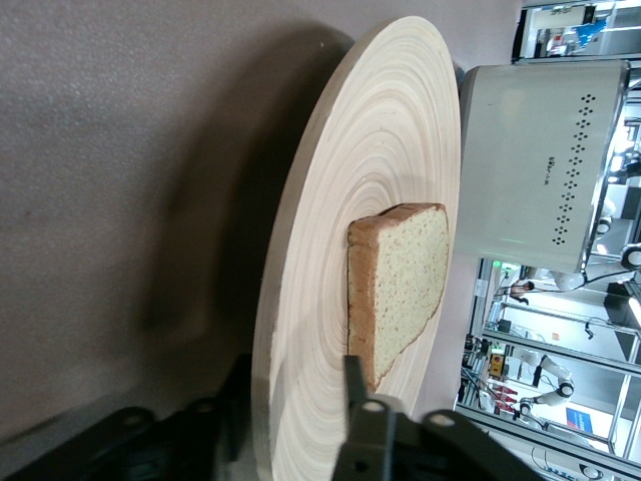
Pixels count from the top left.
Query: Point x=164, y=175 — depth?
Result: About 12.6 centimetres from the camera.
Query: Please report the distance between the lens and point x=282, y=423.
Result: That's 16.2 centimetres.
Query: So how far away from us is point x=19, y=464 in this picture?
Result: Estimated at 10.1 centimetres.
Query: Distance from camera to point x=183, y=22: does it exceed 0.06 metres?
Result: Yes
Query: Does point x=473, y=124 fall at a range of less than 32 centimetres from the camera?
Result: No
